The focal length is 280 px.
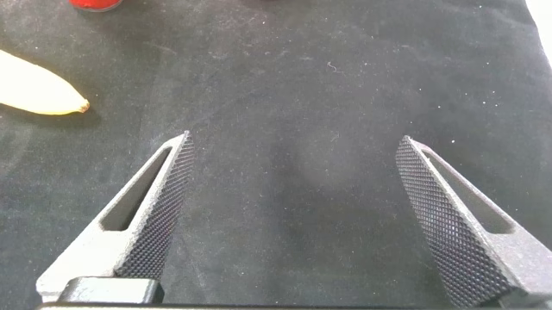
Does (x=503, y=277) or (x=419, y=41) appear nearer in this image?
(x=503, y=277)

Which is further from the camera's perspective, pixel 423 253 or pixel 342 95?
pixel 342 95

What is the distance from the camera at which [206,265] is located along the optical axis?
0.586 ft

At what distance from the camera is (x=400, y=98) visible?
23.4 centimetres

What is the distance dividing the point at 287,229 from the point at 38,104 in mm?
197

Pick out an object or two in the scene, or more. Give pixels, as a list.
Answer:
- red can (95, 3)

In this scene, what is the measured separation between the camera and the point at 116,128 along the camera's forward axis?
21.3 centimetres

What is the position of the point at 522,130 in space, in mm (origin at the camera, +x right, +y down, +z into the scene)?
(202, -22, 226)

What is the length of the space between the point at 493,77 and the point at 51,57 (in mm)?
386

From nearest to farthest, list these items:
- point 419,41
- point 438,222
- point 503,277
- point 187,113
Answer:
point 503,277, point 438,222, point 187,113, point 419,41

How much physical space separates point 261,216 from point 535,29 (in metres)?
0.320

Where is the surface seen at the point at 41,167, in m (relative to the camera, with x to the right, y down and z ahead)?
(-0.167, 0.007, 0.199)

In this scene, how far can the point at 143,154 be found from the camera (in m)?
0.206

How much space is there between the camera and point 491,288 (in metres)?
0.073

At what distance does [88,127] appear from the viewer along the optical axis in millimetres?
213

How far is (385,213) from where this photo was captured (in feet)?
0.642

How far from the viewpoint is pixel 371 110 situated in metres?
0.228

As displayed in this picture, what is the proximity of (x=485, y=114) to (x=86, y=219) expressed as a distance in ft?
1.030
